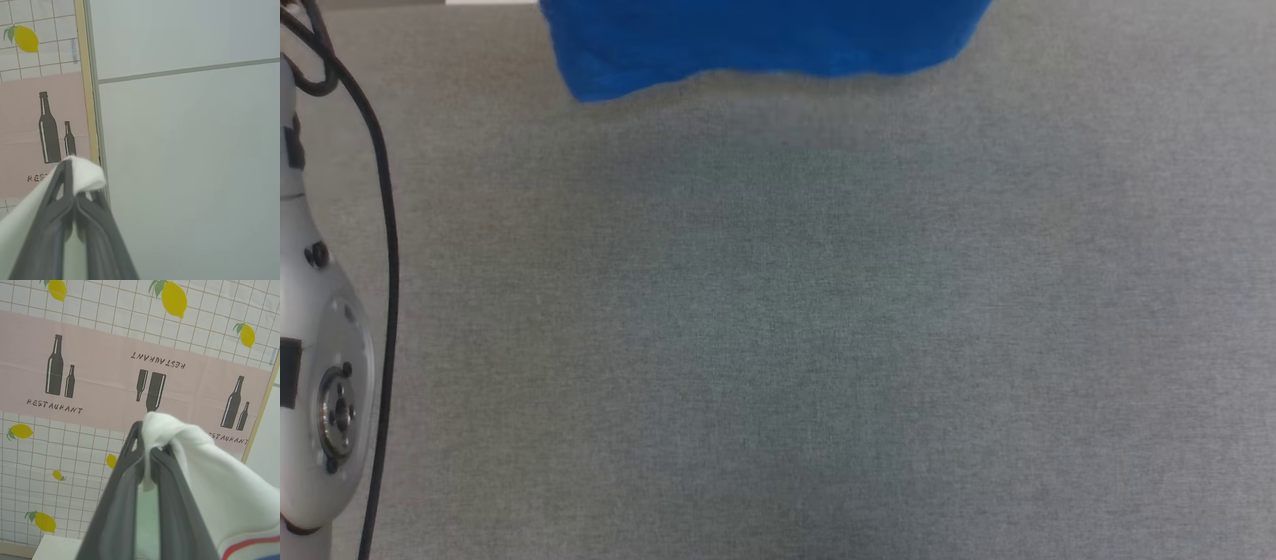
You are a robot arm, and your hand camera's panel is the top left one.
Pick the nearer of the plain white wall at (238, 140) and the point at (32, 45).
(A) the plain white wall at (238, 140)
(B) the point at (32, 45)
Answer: (B) the point at (32, 45)
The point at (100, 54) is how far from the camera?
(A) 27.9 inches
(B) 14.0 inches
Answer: (A) 27.9 inches
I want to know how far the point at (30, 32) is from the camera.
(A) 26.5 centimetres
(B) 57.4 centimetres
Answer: (B) 57.4 centimetres
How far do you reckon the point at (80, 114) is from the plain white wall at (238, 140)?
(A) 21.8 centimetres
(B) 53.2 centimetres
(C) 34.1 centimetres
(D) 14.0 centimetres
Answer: (B) 53.2 centimetres
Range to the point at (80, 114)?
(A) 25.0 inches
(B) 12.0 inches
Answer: (A) 25.0 inches
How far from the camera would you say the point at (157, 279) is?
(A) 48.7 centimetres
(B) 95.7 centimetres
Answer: (B) 95.7 centimetres
